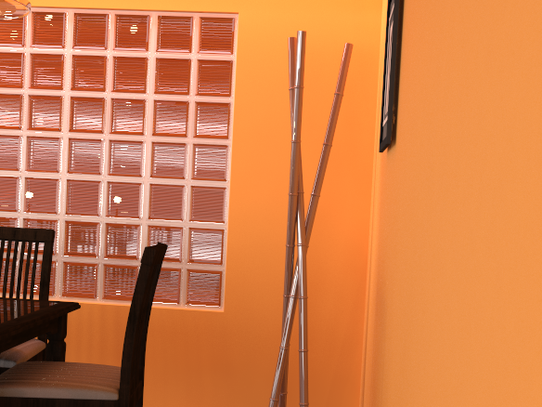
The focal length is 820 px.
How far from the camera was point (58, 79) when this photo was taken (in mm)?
3512

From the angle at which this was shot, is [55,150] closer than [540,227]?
No

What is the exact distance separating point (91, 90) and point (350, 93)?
1090mm

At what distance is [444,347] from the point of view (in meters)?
1.04

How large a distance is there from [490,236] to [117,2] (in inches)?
117

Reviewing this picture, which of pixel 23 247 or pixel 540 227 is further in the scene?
pixel 23 247

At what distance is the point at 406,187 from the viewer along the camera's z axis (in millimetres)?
1723

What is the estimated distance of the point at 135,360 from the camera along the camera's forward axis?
93.0 inches

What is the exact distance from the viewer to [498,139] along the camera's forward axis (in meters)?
0.77

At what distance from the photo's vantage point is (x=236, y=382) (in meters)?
3.44

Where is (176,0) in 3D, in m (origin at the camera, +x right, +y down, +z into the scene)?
(-0.39, -0.84, 3.46)

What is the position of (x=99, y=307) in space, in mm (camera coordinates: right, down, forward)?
(-730, 441, 3481)

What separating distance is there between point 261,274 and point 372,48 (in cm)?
103

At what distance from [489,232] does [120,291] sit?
2862mm

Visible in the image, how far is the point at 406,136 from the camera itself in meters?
1.82

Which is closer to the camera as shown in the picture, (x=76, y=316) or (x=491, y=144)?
(x=491, y=144)

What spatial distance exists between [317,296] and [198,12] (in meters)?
1.29

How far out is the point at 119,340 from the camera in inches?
137

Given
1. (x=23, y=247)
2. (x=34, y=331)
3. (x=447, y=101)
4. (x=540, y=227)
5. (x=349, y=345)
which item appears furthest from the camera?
(x=349, y=345)

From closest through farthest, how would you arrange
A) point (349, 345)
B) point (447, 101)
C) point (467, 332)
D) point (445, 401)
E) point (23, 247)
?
1. point (467, 332)
2. point (445, 401)
3. point (447, 101)
4. point (23, 247)
5. point (349, 345)

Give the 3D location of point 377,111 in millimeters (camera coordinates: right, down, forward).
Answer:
(423, -363, 3301)

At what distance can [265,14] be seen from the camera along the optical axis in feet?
11.2

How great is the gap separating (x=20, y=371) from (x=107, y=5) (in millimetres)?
1734
